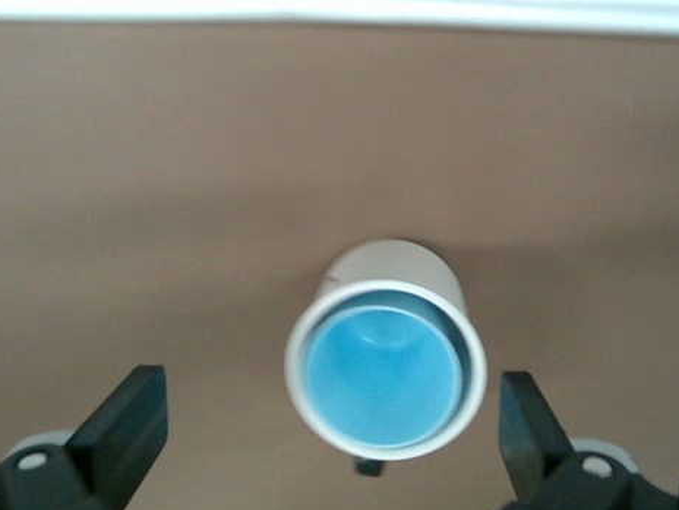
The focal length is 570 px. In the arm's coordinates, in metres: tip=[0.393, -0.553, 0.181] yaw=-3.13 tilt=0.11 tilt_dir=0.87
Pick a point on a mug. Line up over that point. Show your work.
Mug: pixel (389, 265)
Where the gripper would land: (363, 279)
Error right in the image ≈ 0.012 m
Error up in the image ≈ 0.002 m
Image right, in the arm's axes = (cos(yaw), sin(yaw)) = (cos(-3.13), sin(-3.13)) = (-1.000, -0.012)
Image up, in the arm's axes = (-sin(yaw), cos(yaw)) = (0.012, -1.000)
Move = error right · image right + error up · image up = 0.012 · (-1.000, -0.012) + 0.002 · (0.012, -1.000) = (-0.012, -0.002) m
New position = tip + move = (0.393, -0.553) + (-0.012, -0.002) = (0.381, -0.555) m
Length of the move = √((-0.012)² + (-0.002)²) = 0.012 m
Lined up before the move (within 0.02 m)? 0.012 < 0.02, so yes
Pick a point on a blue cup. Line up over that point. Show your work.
Blue cup: pixel (384, 378)
Where the gripper would land: (363, 279)
Error right in the image ≈ 0.007 m
Error up in the image ≈ -0.061 m
Image right, in the arm's axes = (cos(yaw), sin(yaw)) = (cos(-3.13), sin(-3.13)) = (-1.000, -0.012)
Image up, in the arm's axes = (-sin(yaw), cos(yaw)) = (0.012, -1.000)
Move = error right · image right + error up · image up = 0.007 · (-1.000, -0.012) + (-0.061) · (0.012, -1.000) = (-0.008, 0.061) m
New position = tip + move = (0.393, -0.553) + (-0.008, 0.061) = (0.385, -0.492) m
Length of the move = √((-0.008)² + 0.061²) = 0.062 m
Lined up before the move (within 0.02 m)? 0.062 ≥ 0.02, so no
